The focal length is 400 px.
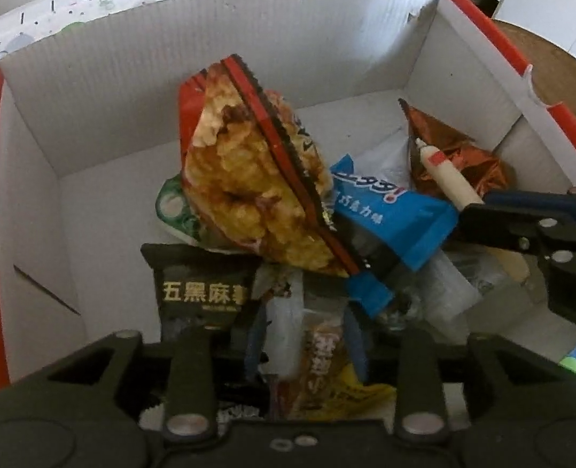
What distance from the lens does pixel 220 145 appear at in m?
0.141

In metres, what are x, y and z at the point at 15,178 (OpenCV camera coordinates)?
(-0.129, -0.024, 0.155)

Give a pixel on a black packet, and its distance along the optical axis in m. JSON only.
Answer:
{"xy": [199, 291], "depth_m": 0.159}

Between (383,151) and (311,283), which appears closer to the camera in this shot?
(311,283)

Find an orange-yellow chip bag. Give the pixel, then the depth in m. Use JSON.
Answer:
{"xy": [252, 173], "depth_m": 0.147}

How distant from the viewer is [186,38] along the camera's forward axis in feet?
0.627

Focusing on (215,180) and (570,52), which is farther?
(570,52)

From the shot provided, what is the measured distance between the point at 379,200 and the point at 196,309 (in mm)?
95

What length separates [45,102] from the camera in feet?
0.596

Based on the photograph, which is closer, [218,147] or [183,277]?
[218,147]

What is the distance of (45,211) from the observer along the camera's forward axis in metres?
0.192

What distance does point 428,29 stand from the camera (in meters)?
0.240

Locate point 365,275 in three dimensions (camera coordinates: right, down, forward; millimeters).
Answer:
(35, 19, 181)

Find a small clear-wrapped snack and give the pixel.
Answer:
(316, 366)

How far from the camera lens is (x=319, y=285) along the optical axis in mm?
187

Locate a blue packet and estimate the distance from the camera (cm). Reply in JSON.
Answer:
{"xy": [386, 211], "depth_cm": 17.9}

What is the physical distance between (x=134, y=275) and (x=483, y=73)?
0.240 meters

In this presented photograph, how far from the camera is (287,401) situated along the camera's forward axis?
16.6 centimetres

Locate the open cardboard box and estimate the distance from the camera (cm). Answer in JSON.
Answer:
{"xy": [220, 29], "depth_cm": 19.5}

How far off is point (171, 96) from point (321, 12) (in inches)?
4.04

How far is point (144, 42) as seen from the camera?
182 millimetres

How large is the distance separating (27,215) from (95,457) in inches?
6.07
